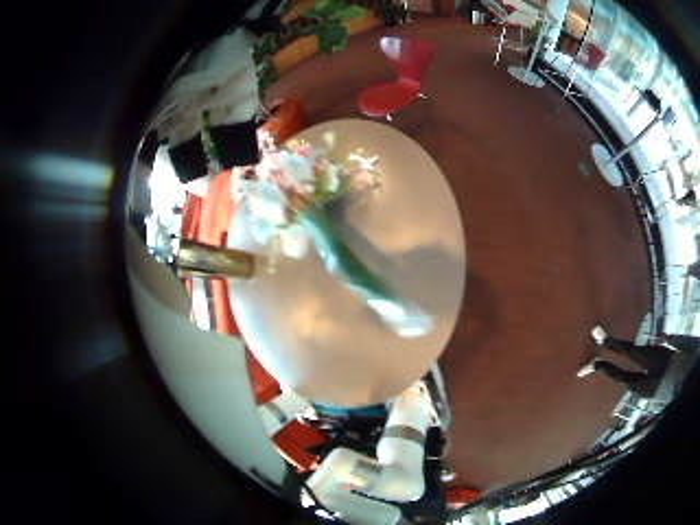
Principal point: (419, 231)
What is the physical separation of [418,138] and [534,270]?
1501 mm

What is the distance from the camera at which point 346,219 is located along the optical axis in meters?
0.380

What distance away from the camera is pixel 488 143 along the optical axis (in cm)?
134.6

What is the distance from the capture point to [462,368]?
940 millimetres

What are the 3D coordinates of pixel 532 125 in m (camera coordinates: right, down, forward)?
(1.225, -1.149, 1.363)

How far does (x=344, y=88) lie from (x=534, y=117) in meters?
2.487

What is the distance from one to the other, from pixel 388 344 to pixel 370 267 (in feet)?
0.571

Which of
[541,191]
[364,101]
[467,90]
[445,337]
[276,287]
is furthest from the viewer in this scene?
[467,90]

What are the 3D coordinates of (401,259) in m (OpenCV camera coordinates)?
(-0.040, 0.060, 0.347)

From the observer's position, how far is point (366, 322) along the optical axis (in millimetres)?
323

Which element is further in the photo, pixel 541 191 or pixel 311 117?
pixel 311 117

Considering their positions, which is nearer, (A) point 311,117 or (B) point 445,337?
(B) point 445,337

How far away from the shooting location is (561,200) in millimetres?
1152

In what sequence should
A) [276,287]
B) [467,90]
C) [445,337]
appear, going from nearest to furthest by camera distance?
1. [445,337]
2. [276,287]
3. [467,90]

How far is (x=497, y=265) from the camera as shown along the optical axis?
1.102 m

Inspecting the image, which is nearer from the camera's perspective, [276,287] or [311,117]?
[276,287]

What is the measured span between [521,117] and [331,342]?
2.317 meters

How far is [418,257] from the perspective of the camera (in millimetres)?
344

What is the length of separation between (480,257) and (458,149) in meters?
0.945

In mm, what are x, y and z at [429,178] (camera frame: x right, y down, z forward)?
(23, -127, 384)

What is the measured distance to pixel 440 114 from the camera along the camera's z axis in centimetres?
148.2

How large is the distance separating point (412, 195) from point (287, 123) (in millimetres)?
1703

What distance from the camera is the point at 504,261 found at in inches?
43.47
